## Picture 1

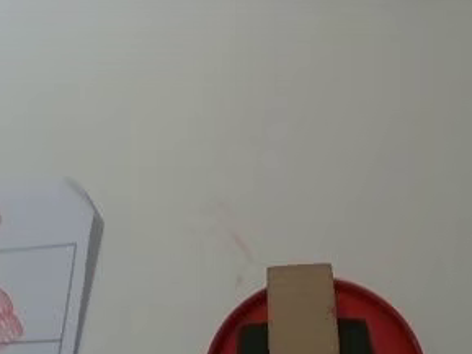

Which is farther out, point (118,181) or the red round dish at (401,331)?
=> Point (118,181).
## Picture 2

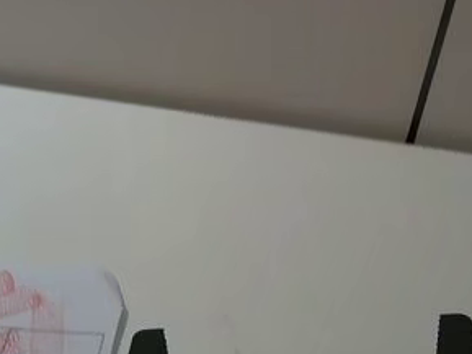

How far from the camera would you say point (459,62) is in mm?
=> 301 mm.
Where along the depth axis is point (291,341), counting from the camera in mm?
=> 261 mm.
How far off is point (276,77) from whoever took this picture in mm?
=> 332 mm.
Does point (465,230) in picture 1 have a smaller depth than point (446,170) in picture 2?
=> Yes.
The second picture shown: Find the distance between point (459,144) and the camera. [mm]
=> 337 mm.
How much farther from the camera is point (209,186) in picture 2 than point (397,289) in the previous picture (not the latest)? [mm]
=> 97 mm.
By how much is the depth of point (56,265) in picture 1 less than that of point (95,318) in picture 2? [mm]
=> 39 mm.
